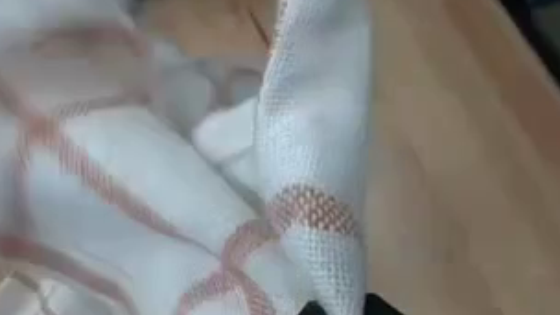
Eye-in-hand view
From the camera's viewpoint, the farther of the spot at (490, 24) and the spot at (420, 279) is the spot at (490, 24).
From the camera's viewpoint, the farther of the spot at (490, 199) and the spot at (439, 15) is the spot at (439, 15).
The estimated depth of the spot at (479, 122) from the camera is 50.5 cm.
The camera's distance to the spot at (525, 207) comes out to 46.0 cm.
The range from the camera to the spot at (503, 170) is 47.9 cm.
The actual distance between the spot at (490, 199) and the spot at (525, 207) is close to 2.7 cm.
